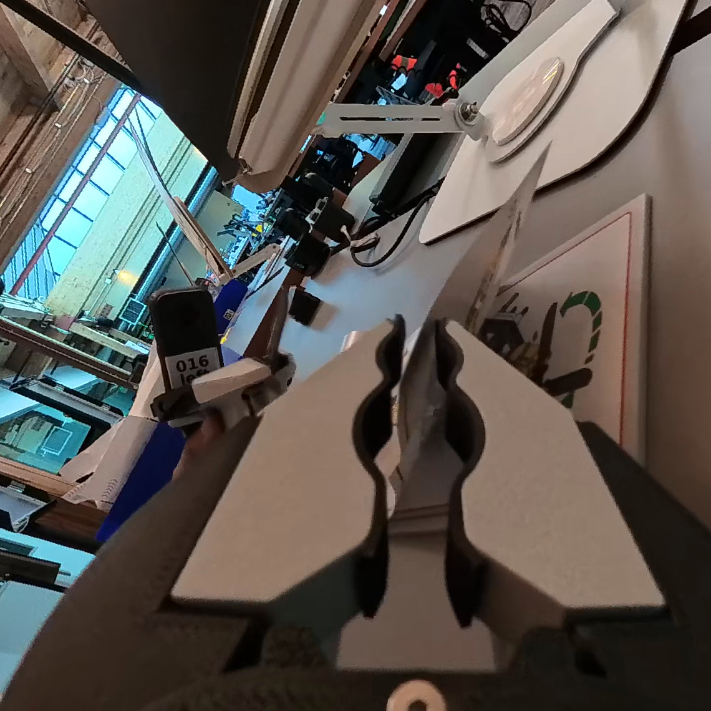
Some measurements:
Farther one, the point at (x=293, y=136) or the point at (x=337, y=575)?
point at (x=293, y=136)
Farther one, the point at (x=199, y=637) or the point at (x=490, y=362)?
point at (x=490, y=362)
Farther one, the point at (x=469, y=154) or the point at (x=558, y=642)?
point at (x=469, y=154)
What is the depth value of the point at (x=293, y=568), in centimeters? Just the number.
6.9
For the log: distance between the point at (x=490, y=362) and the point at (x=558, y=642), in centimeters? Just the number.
6.2
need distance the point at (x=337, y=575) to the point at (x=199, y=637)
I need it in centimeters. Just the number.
1.8
